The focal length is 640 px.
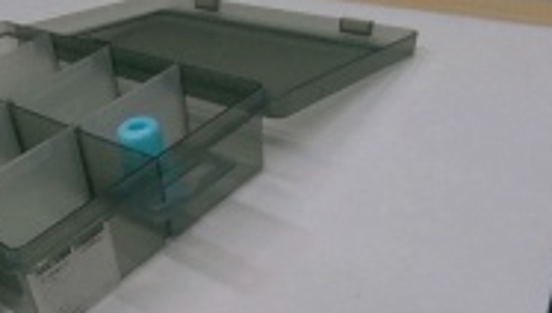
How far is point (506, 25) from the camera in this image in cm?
40.7

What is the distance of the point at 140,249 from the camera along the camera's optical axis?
0.236 meters

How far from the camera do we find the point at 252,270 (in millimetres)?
239

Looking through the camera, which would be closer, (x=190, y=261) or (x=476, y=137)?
(x=190, y=261)

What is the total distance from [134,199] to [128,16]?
0.859 feet

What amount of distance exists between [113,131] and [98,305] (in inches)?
3.18

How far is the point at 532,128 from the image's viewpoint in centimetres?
30.7

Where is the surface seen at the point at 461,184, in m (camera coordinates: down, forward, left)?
(0.012, 0.276, -0.073)

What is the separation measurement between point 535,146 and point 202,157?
145mm

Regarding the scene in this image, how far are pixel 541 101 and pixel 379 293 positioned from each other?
0.151m

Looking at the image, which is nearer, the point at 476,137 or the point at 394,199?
the point at 394,199

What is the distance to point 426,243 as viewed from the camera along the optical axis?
246mm

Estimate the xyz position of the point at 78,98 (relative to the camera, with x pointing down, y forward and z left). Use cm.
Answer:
(-2.9, 31.3, 9.9)

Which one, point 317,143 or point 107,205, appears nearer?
point 107,205

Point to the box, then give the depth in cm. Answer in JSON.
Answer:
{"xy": [36, 160], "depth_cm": 24.1}

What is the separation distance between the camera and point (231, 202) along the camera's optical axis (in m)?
0.276

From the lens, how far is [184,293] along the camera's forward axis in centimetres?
22.9

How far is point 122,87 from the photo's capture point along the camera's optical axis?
332 mm
